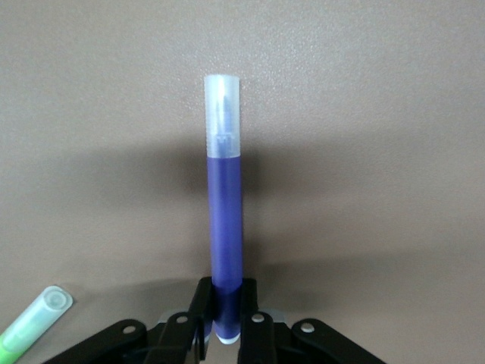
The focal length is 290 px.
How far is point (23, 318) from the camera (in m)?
0.151
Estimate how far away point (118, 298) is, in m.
0.159
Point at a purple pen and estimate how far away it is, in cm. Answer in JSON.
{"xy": [221, 86], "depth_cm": 12.3}
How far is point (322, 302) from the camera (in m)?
0.158
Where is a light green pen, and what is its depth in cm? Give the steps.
Position in the image: (54, 301)
Opposite edges: (21, 315), (41, 335)
Apparent span = √((41 − 21)² + (335 − 315)²) = 28 px
Actual span ≈ 1.4 cm
Depth = focal length × actual span / apparent span = 290 × 1.4 / 28 = 14.5 cm
